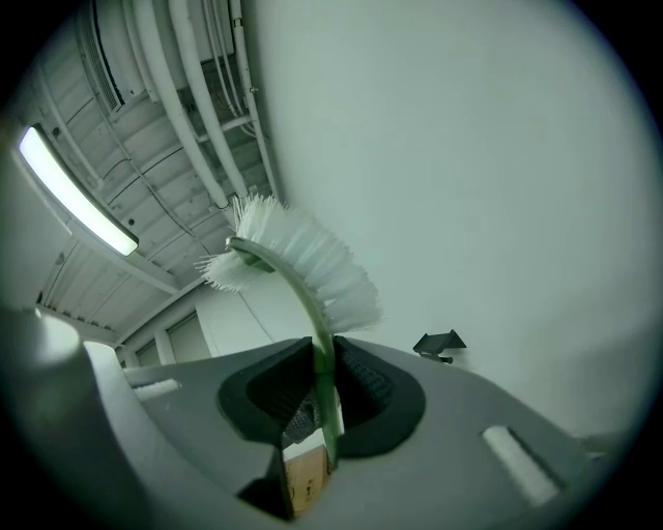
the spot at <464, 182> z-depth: 23.4cm
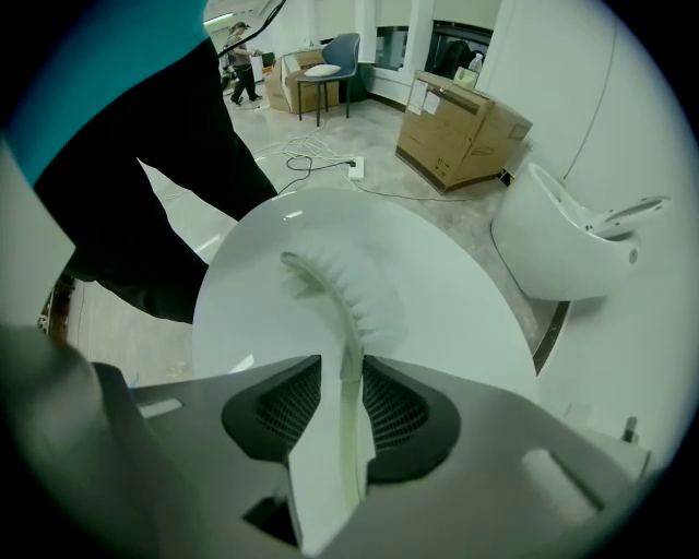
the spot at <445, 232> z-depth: 70.9cm
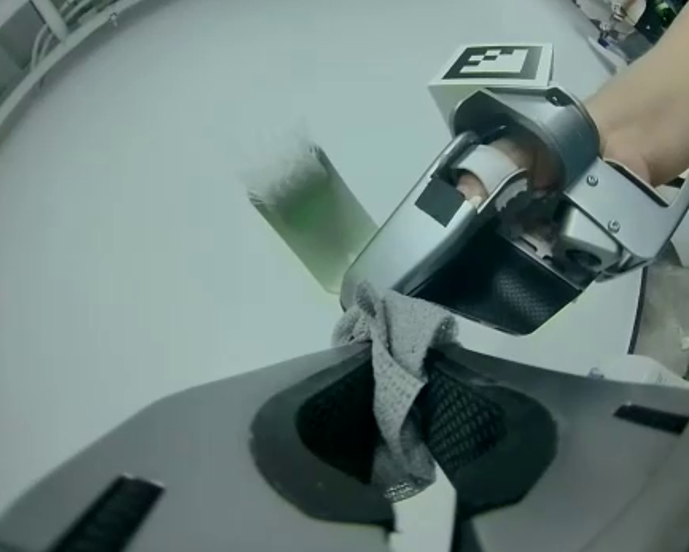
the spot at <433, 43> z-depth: 57.9cm
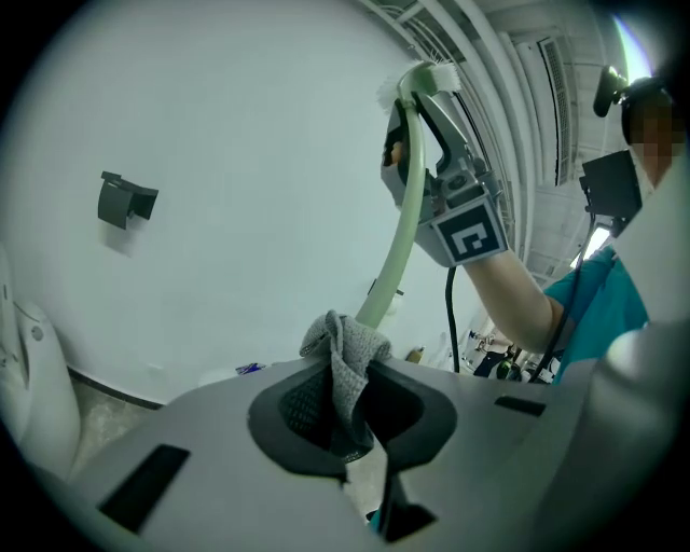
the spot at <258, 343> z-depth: 63.6cm
